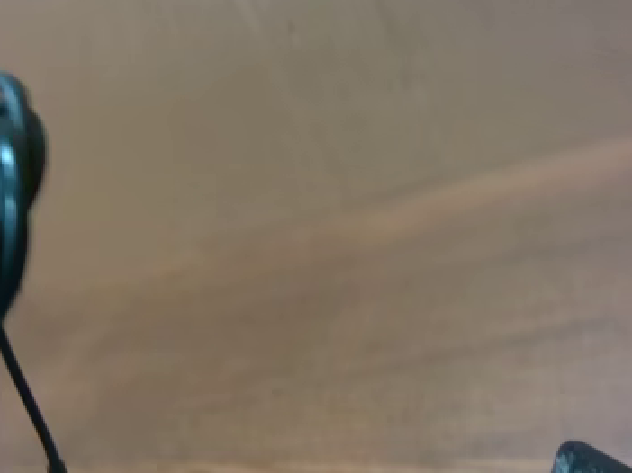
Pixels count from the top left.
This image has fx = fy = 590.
the surface at x=604, y=335 camera distance (centimeters) = 42.0
more distant of the surface at x=564, y=281 / the surface at x=434, y=128 = surface at x=434, y=128
the surface at x=328, y=279 distance to camera (centimeters) = 63.0
estimated 3D distance, the surface at x=564, y=281 to the surface at x=328, y=279 (centimeters) = 23.8
farther from lens, the surface at x=98, y=99 or the surface at x=406, y=110 = surface at x=98, y=99
